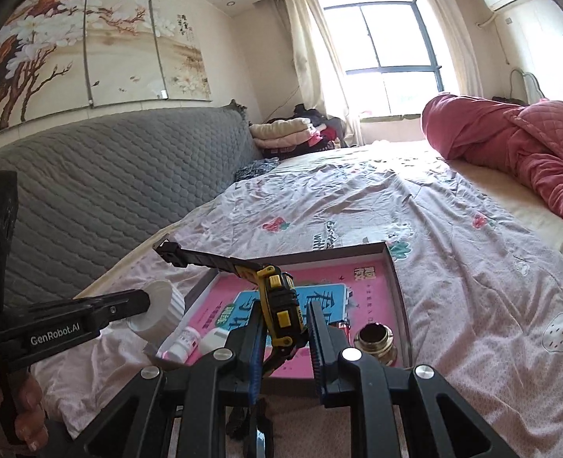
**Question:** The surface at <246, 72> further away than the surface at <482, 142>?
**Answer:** Yes

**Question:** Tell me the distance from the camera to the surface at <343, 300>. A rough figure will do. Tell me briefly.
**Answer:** The surface at <343, 300> is at a depth of 29 cm.

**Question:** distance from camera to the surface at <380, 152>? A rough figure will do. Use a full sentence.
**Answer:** The distance between the lens and the surface at <380, 152> is 120 cm.

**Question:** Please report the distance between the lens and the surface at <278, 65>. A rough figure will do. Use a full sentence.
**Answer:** Measured from the camera, the surface at <278, 65> is 247 cm away.

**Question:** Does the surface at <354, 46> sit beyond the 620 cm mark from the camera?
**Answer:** No

